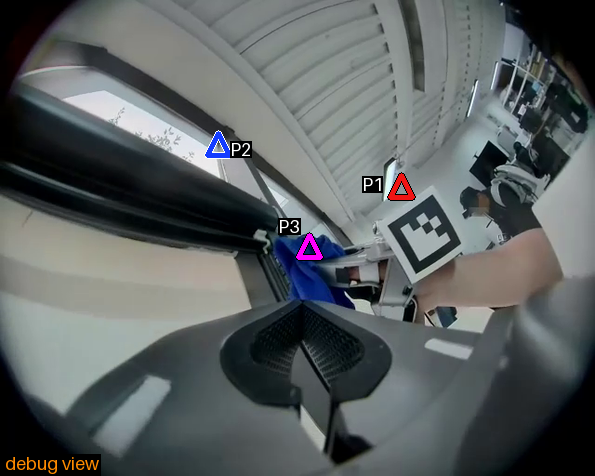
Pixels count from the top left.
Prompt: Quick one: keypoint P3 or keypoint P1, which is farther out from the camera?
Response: keypoint P1

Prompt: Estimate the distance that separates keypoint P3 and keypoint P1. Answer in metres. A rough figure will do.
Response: 4.0

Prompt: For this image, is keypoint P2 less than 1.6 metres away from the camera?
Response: Yes.

